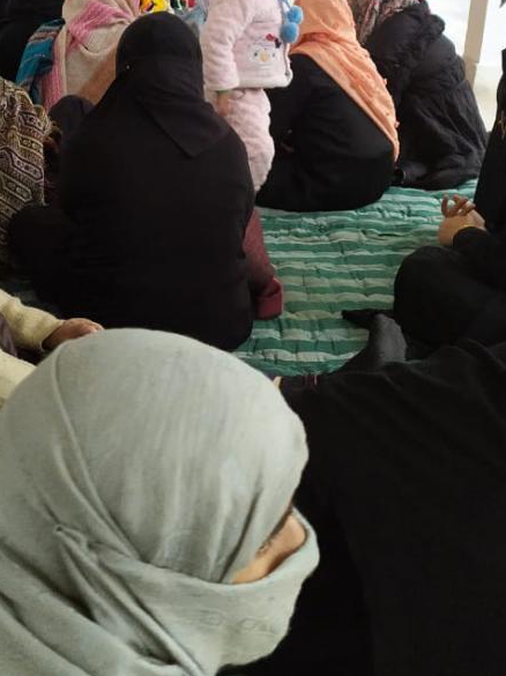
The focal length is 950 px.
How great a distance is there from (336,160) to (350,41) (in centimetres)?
49

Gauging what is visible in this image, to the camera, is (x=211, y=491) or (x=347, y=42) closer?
(x=211, y=491)

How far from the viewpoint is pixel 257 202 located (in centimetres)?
330

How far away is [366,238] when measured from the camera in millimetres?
3038

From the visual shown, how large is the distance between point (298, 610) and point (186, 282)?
116 centimetres

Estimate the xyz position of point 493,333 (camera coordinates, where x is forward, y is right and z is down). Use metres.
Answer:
(2.25, 0.55, -0.01)

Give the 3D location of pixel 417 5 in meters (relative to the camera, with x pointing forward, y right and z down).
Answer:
(3.83, 0.66, -1.34)

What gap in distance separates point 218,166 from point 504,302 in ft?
2.42

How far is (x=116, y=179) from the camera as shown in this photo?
6.57ft

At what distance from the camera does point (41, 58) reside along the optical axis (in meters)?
3.30

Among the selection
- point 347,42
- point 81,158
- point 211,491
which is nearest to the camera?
point 211,491

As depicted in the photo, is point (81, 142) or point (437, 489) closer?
point (437, 489)

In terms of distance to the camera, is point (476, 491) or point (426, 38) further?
point (426, 38)

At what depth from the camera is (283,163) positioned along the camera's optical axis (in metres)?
3.34

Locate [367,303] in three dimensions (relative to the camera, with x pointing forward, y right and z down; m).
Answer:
(2.58, 0.30, -0.10)

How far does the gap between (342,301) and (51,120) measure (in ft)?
3.48

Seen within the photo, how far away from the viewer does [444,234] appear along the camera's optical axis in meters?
2.58

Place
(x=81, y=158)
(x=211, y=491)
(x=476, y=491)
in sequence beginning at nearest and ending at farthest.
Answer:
1. (x=211, y=491)
2. (x=476, y=491)
3. (x=81, y=158)

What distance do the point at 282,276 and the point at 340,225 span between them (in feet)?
1.68

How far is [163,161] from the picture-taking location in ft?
6.59

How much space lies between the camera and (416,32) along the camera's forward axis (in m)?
3.72

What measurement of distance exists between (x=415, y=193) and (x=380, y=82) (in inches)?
17.5

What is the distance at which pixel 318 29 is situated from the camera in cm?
333
